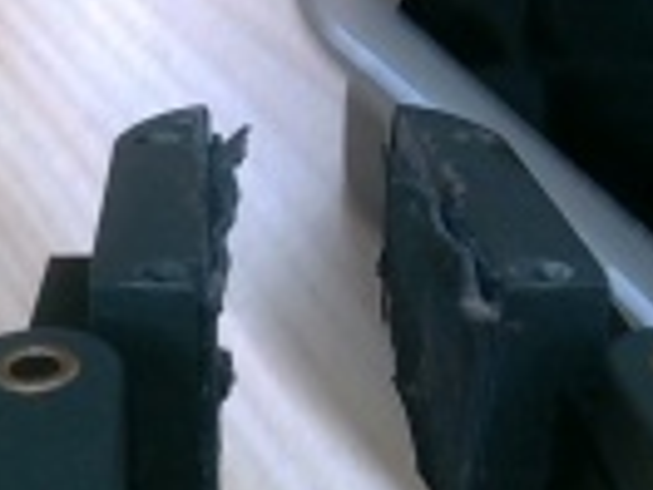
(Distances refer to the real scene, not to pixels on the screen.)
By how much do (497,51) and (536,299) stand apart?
9.8cm

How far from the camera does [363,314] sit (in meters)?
0.215

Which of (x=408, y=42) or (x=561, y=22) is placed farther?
(x=561, y=22)

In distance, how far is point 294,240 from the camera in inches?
8.64

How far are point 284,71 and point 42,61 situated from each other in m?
0.054

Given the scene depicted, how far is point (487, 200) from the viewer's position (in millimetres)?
89

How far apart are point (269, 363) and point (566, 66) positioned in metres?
0.080

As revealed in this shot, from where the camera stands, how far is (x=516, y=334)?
0.258ft

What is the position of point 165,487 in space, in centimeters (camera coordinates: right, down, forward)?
(-1.2, 1.8, 8.0)

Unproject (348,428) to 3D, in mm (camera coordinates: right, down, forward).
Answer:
(4, 34, 207)

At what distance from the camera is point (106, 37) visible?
23.3 cm

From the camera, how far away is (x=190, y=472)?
80 millimetres

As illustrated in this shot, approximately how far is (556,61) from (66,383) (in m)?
0.124

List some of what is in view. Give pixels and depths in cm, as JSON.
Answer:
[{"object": "black sock", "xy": [591, 47], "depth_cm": 17.6}]

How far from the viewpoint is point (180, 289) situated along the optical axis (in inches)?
3.02

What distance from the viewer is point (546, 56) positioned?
0.173m
